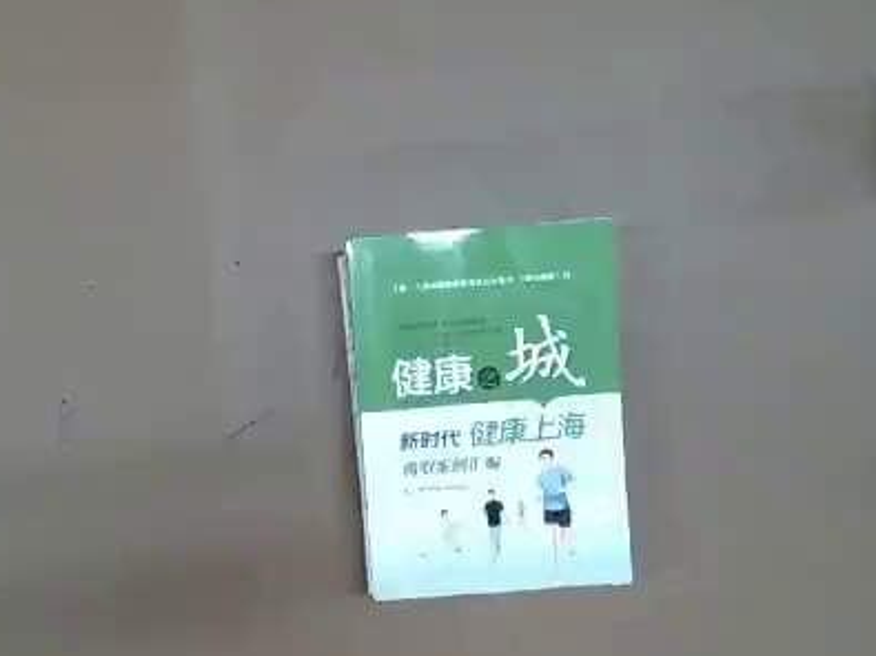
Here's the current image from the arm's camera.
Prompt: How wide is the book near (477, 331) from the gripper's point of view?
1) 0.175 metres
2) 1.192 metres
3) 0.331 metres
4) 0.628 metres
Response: 1) 0.175 metres

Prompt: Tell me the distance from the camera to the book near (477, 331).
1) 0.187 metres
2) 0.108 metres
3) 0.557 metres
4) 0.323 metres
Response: 3) 0.557 metres

